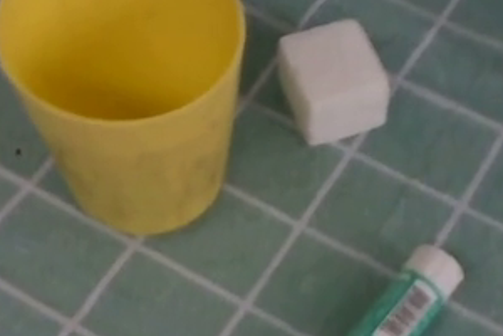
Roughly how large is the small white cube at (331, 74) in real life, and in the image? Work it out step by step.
Physical span: about 4.8 cm
Edge pixels: (316, 27), (352, 135)
Span in pixels = sqrt((352 - 316)^2 + (135 - 27)^2) = 114 px
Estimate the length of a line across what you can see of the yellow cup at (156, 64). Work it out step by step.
Physical span: about 8.2 cm
Edge pixels: (39, 130), (244, 15)
Span in pixels = sqrt((244 - 39)^2 + (130 - 15)^2) = 235 px
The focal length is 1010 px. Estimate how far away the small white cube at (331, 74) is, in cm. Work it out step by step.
Depth = focal length * physical span / span in pixels = 1010 * 4.8 / 114 = 42.5 cm
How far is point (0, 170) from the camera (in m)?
0.43
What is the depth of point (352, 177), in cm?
43.6
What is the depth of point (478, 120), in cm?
45.1
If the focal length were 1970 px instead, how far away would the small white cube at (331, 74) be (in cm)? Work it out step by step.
Depth = focal length * physical span / span in pixels = 1970 * 4.8 / 114 = 82.9 cm
